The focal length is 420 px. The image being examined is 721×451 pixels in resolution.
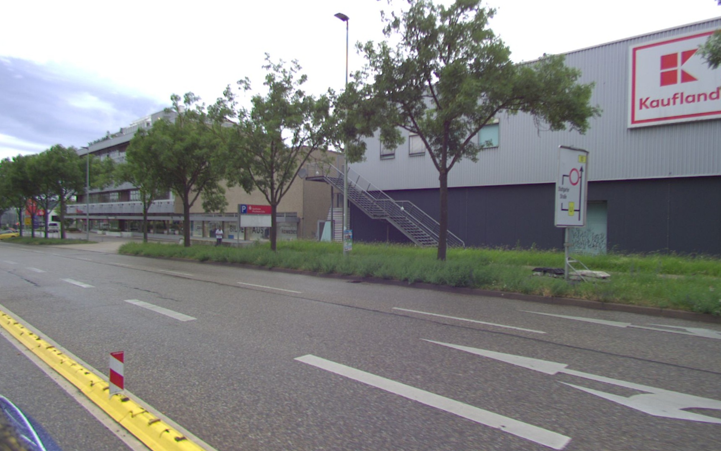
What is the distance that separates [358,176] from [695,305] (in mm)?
26361

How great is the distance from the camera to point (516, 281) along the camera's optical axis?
10271 millimetres

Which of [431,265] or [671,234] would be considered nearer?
[431,265]

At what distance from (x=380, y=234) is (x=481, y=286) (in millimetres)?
21168

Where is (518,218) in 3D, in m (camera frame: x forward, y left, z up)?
(24.73, -9.38, 0.42)

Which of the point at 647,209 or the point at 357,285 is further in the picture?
the point at 647,209

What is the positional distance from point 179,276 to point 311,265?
446cm

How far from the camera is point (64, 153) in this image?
46.9m

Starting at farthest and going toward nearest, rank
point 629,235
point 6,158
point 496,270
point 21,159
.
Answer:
point 6,158 → point 21,159 → point 629,235 → point 496,270

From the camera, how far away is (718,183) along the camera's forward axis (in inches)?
739

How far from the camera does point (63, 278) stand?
12.8m

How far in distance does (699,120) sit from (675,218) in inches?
176

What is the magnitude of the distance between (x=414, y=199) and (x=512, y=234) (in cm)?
748

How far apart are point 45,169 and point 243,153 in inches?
1484

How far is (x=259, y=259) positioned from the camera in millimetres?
17379

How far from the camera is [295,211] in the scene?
4287cm

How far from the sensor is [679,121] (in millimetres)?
19491

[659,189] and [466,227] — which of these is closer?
[659,189]

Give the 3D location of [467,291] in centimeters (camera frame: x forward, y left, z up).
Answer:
(1069, -274, -163)

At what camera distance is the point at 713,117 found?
18.7 metres

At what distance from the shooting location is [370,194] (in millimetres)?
32325

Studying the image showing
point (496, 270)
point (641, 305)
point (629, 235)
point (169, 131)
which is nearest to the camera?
point (641, 305)

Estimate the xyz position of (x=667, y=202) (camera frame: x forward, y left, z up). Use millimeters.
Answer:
(20019, -14764, 1075)
